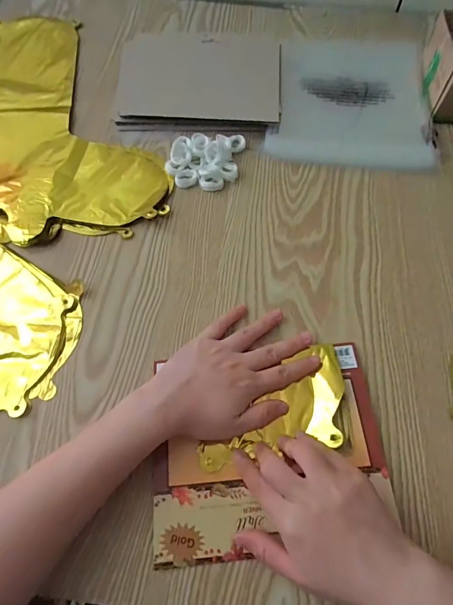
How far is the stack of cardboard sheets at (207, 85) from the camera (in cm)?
51.9
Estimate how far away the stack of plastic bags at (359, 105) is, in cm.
48.9
